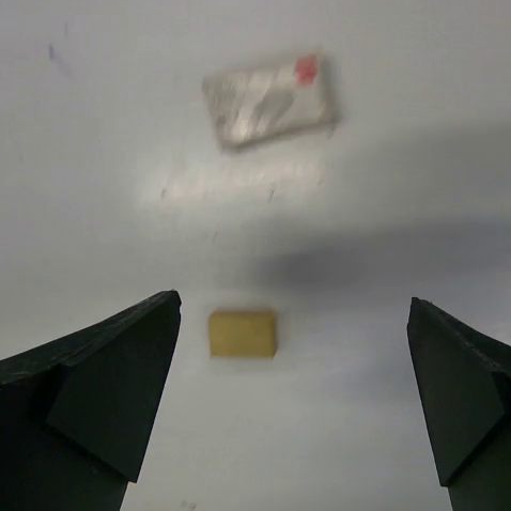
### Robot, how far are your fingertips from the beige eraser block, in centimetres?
6.6 centimeters

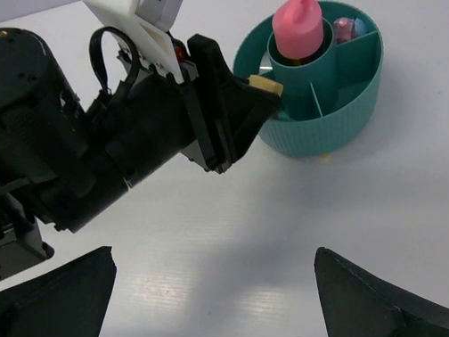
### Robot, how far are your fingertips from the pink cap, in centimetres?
23.0 centimeters

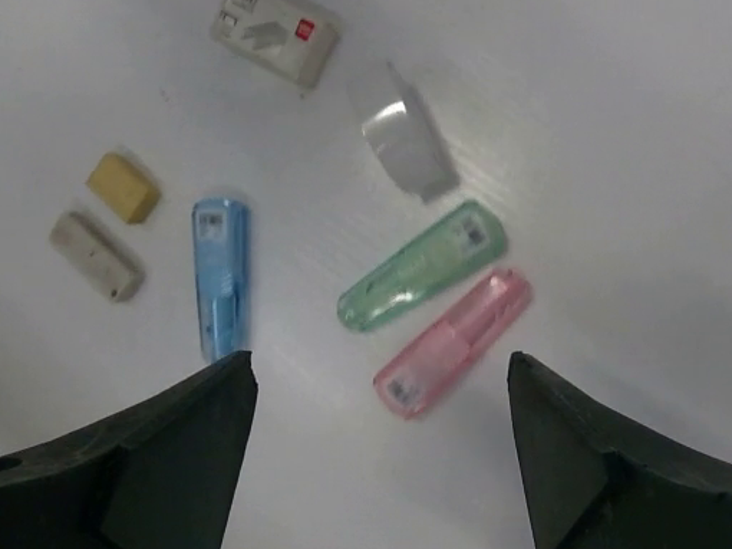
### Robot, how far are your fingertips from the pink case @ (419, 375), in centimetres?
11.0 centimeters

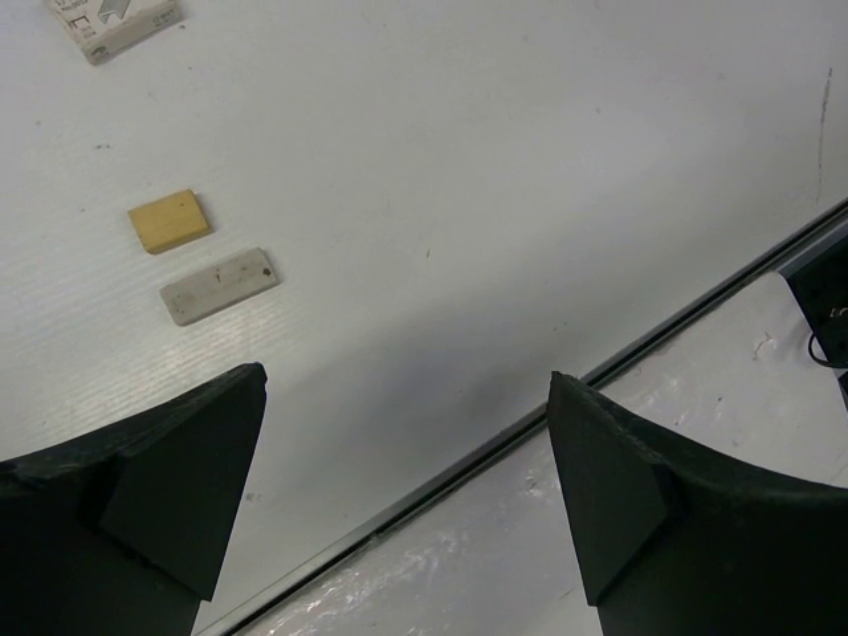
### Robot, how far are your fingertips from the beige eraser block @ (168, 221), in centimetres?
17.4 centimeters

